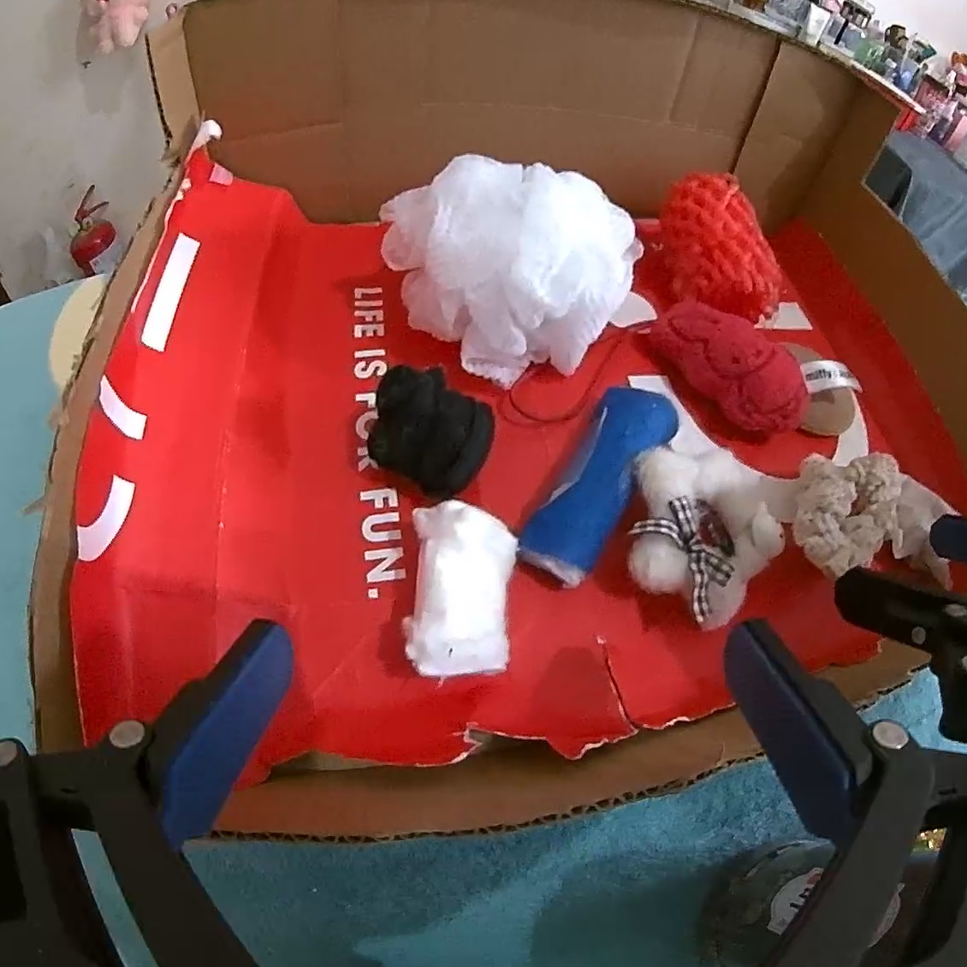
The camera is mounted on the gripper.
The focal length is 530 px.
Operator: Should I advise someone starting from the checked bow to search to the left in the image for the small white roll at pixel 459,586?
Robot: yes
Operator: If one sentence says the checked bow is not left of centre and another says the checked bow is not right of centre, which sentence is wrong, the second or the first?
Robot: the second
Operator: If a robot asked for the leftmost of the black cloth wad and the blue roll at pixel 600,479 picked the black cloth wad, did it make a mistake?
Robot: no
